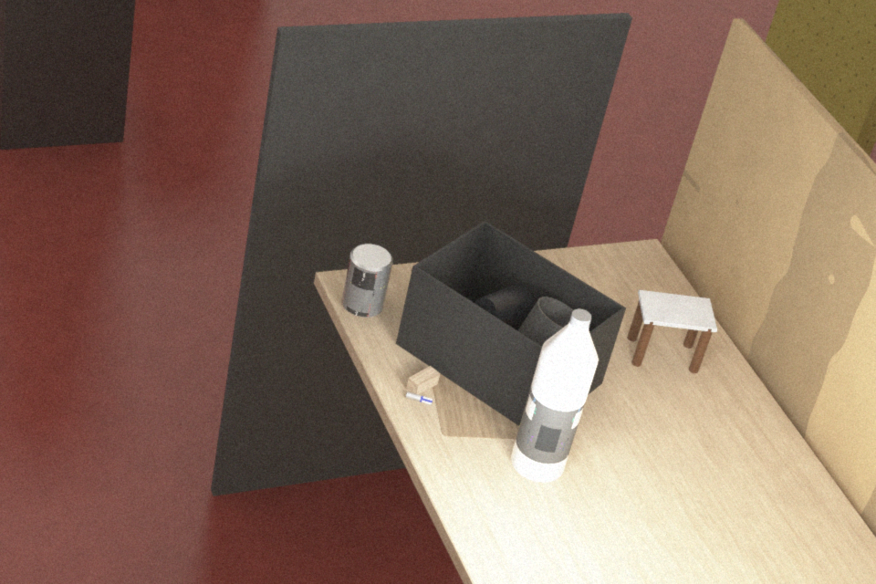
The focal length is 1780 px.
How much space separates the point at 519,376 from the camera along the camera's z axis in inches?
113.23

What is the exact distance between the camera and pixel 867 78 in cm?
497.1

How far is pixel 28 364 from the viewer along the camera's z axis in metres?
4.105

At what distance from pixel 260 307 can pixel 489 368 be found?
80.3 centimetres

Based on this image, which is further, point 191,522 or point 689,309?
point 191,522

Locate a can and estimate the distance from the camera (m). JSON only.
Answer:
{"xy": [367, 280], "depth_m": 3.016}

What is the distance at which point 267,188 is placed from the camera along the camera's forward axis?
3385 millimetres

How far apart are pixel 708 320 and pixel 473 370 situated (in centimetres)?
43.8

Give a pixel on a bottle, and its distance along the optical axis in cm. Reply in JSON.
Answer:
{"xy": [556, 401], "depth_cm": 272.6}

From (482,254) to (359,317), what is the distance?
0.239 metres

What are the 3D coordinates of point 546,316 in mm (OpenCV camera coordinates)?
(177, 40, 2907)

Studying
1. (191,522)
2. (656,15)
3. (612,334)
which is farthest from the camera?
(656,15)

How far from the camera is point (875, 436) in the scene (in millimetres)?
2880

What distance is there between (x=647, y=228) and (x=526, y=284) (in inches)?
78.34

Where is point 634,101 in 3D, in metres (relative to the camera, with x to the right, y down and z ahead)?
(0.610, -0.591, 5.519)

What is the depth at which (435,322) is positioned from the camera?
294.7 centimetres

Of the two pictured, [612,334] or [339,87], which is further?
[339,87]

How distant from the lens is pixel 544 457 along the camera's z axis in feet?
9.182

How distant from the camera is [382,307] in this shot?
3.082m
